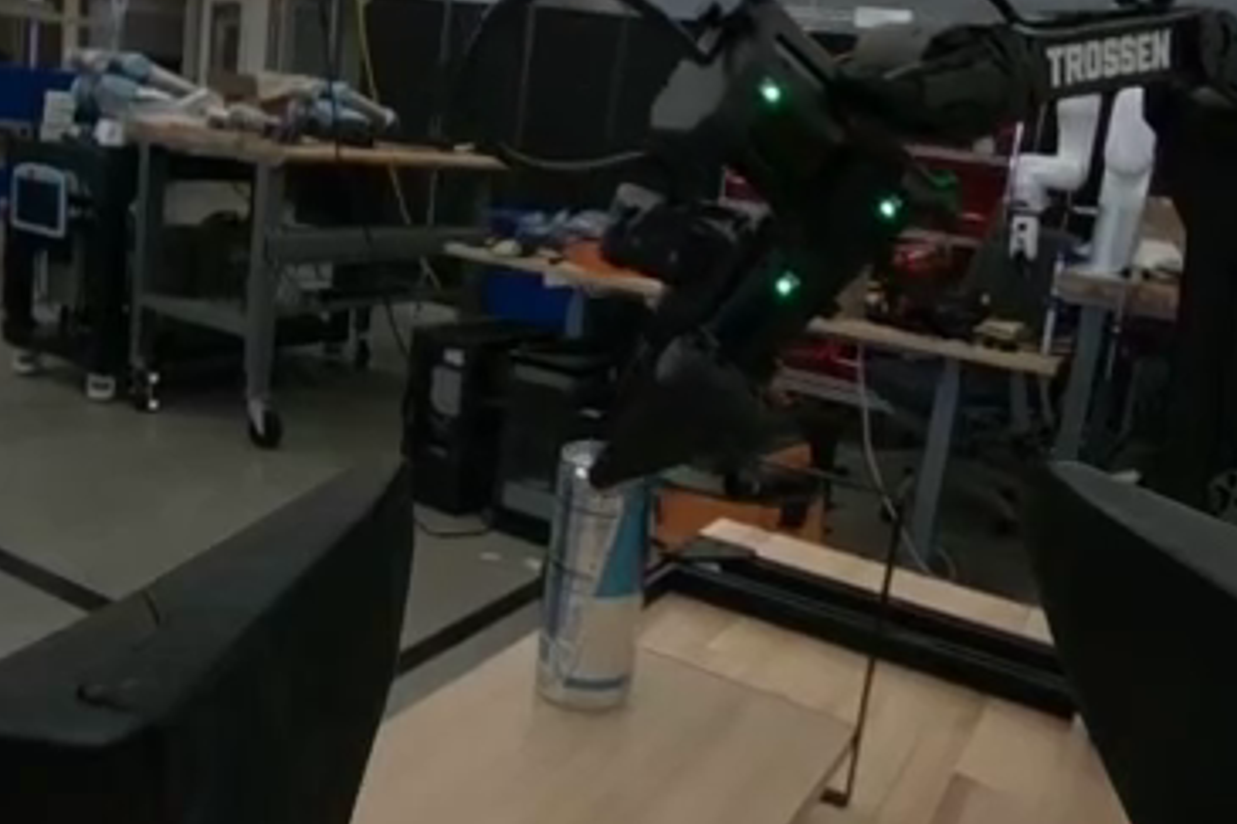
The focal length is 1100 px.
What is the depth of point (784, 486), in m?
2.886
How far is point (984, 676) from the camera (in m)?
0.768
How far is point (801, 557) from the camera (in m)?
0.950
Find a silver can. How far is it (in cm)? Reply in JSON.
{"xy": [601, 517], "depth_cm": 56.3}
